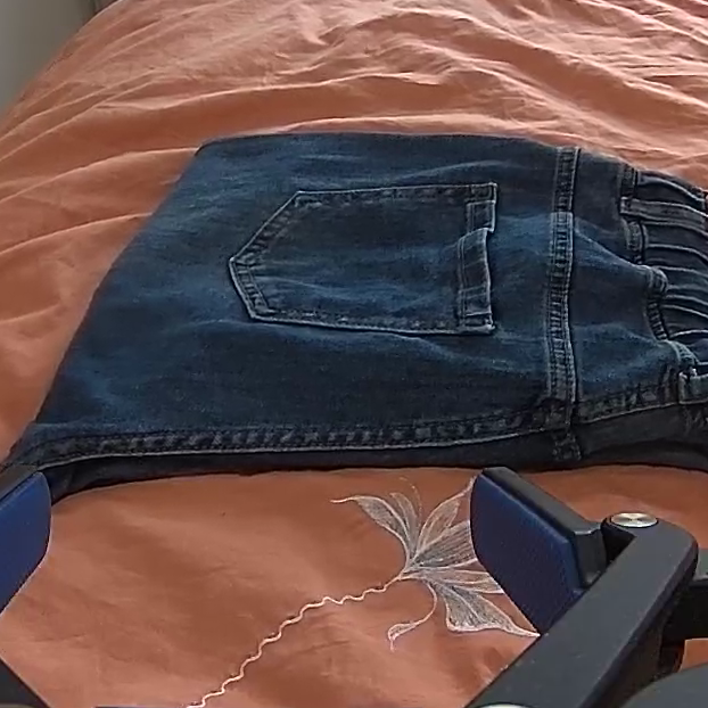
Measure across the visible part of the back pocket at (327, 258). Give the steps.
True span ≈ 13.0 cm
Endpoints: (231, 258), (487, 258)
Span in the image = 487 - 231 = 256 px
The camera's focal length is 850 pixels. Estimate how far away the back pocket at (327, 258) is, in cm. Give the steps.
Depth = focal length × true span / span in the image = 850 × 13.0 / 256 = 43.2 cm
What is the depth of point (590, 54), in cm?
68.3
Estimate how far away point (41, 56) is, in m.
1.643
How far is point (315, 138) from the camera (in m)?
0.510
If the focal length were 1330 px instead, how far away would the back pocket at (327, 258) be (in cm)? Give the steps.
Depth = focal length × true span / span in the image = 1330 × 13.0 / 256 = 67.5 cm
